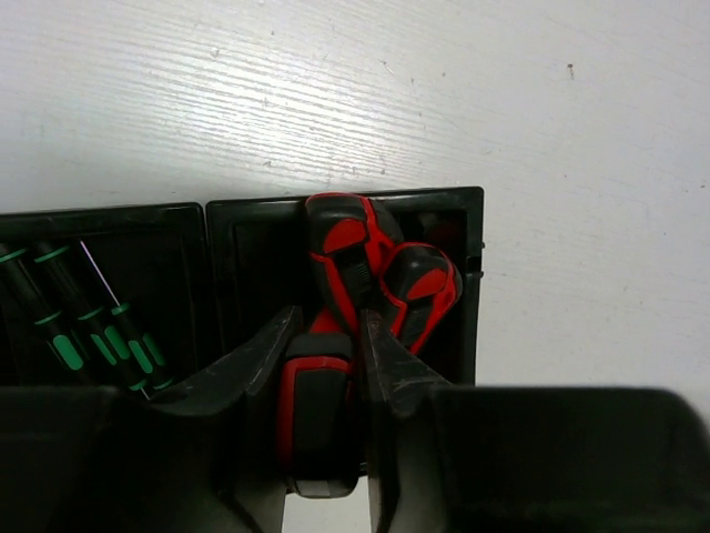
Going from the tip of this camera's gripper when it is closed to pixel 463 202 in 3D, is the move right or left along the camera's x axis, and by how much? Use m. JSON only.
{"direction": "right", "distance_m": 0.057}

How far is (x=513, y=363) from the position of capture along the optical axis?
320 mm

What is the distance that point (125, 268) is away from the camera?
0.230m

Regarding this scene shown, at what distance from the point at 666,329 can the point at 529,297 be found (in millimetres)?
141

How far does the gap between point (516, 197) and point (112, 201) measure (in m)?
0.242

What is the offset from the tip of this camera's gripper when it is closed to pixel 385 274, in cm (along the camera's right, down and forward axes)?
(2.1, -1.5, 2.6)

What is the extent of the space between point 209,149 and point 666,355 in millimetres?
388

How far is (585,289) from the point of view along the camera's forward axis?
0.321 m

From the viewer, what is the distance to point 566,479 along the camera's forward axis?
0.030m

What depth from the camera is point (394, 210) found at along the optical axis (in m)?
0.186

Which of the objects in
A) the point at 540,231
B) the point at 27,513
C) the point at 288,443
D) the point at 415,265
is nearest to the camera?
the point at 27,513

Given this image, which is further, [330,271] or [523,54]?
[523,54]

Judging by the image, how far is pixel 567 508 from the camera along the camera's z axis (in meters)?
0.029

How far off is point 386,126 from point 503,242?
0.112 m

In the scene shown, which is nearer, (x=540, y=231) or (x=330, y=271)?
(x=330, y=271)

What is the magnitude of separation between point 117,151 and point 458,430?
23.6 centimetres

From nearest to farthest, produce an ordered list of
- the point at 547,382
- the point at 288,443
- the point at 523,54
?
the point at 288,443
the point at 523,54
the point at 547,382

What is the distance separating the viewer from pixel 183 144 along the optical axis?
228mm

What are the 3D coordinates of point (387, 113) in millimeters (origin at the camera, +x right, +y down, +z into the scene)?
(24, -91, 252)

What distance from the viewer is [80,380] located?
0.762 feet

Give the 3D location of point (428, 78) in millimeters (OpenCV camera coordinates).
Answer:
(48, -112, 253)

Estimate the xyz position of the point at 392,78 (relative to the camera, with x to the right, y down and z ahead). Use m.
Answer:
(0.026, -0.110, 0.247)

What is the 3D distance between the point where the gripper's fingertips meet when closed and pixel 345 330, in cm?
3.0

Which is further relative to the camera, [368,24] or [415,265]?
[368,24]

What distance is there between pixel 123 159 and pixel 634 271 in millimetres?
355

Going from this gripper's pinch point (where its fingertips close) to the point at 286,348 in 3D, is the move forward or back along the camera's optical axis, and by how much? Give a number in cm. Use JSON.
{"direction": "back", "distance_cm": 3.7}

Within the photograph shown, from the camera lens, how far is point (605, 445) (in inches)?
1.22
